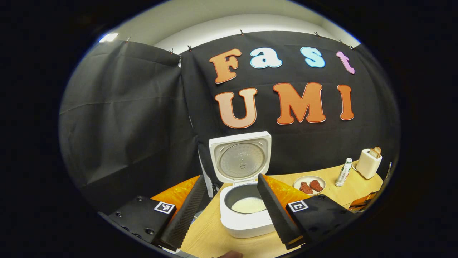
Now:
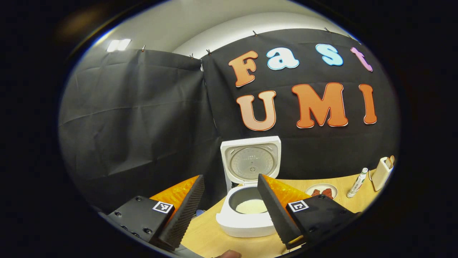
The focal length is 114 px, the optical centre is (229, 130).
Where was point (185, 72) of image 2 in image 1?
[162, 67]
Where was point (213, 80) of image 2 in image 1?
[190, 76]
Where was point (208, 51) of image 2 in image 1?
[189, 47]
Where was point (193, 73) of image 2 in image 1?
[170, 68]
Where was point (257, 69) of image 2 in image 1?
[239, 67]
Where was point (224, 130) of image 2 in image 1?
[201, 128]
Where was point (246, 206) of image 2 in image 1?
[241, 205]
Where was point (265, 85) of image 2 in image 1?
[246, 83]
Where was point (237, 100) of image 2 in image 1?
[216, 97]
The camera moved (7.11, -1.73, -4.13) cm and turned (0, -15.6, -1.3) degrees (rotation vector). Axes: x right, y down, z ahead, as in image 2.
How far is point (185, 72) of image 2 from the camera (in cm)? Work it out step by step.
Match in image 1: (162, 67)
Lens distortion: too large to triangulate
Depth by eye: about 92.1 cm
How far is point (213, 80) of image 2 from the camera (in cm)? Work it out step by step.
Match in image 1: (190, 76)
Lens distortion: too large to triangulate
Depth by eye: about 104.8 cm
